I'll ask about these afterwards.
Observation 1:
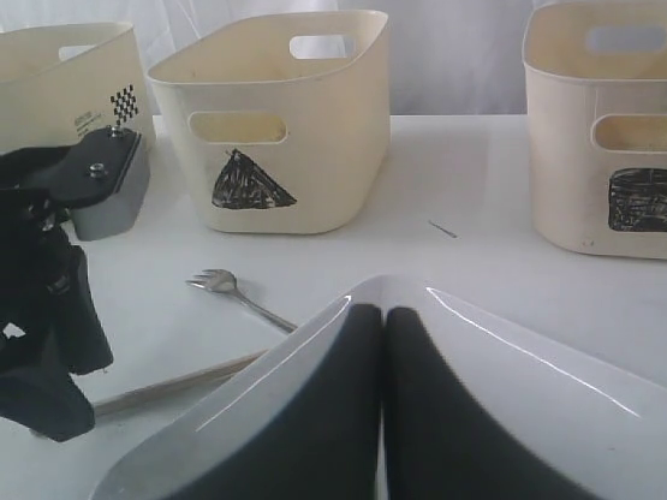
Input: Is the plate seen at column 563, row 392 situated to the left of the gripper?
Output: no
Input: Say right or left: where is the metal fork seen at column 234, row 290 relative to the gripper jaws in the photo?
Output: left
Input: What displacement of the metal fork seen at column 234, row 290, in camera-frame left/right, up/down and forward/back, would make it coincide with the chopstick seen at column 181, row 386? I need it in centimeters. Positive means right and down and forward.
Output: [-1.1, 4.7, -9.1]
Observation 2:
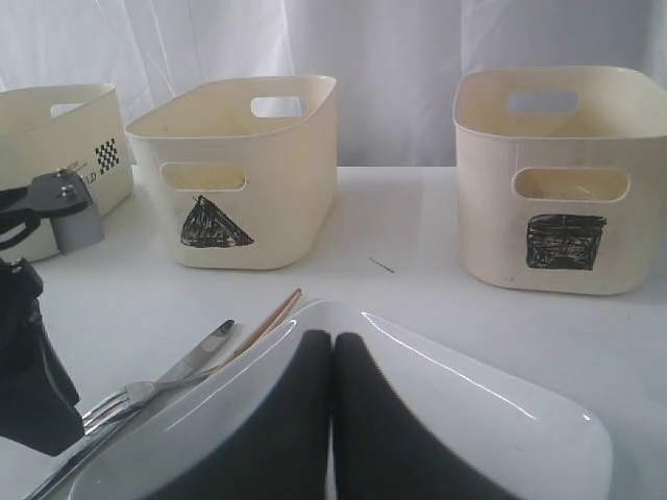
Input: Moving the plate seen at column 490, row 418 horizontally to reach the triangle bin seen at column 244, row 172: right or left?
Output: left
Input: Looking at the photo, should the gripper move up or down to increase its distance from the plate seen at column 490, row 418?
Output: up
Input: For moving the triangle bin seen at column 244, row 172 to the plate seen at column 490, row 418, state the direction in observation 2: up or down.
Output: down
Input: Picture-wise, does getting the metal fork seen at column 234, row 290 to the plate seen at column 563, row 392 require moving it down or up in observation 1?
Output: down
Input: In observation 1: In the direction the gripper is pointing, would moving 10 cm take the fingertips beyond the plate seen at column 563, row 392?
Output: no
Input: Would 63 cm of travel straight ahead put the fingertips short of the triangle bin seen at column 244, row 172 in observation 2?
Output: no
